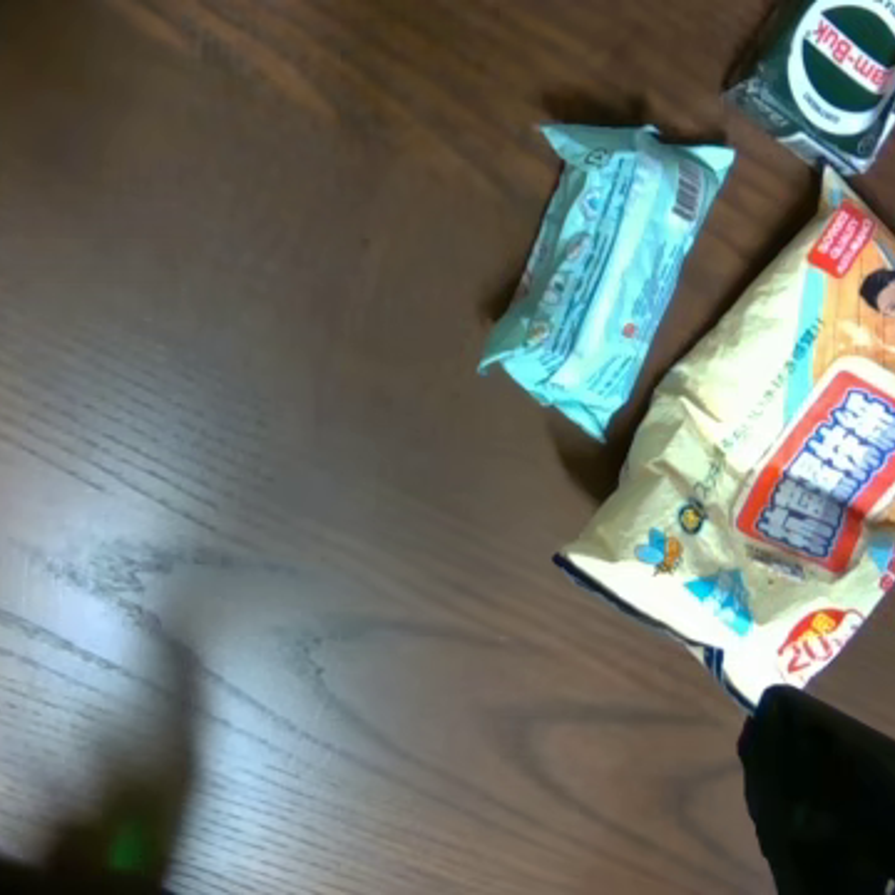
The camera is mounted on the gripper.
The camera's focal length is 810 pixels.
Q1. Under 500 mm from my fingertips to the snack bag near (747,538)?
A1. yep

Q2. Please report the distance between the lens and the green packet near (834,65). Give it in mm.
A2. 309 mm

Q3. Please estimate the fingertips' distance from the teal pack near (635,195). Give it in mm.
A3. 264 mm

